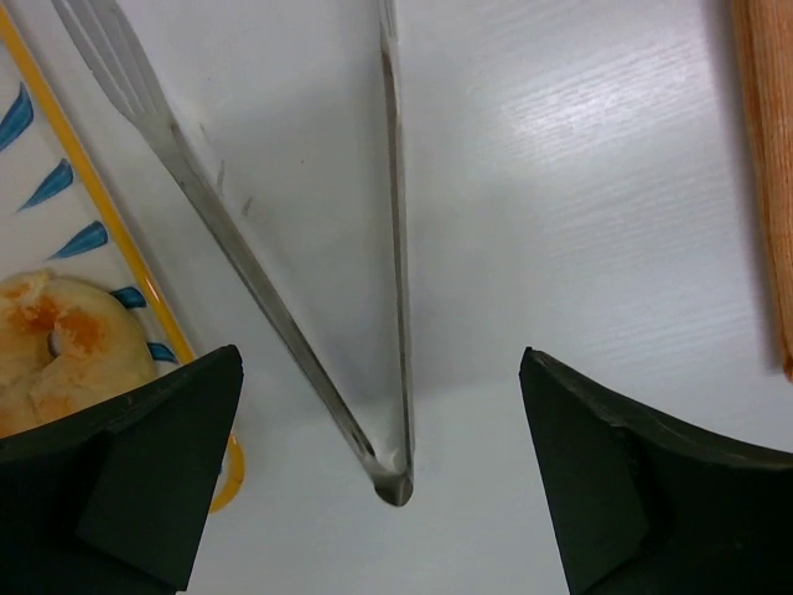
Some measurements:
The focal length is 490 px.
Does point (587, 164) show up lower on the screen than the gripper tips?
nope

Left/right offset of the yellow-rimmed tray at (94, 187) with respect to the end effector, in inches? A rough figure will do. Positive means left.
5

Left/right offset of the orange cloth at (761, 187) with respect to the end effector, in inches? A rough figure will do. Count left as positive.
-6

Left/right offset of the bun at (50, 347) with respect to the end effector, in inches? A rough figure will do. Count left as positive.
7

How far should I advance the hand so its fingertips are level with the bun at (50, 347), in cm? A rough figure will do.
6

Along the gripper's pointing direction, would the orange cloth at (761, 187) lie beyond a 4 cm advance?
yep

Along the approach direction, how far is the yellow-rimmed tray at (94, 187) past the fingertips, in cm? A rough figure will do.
11

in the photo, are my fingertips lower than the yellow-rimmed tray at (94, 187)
yep

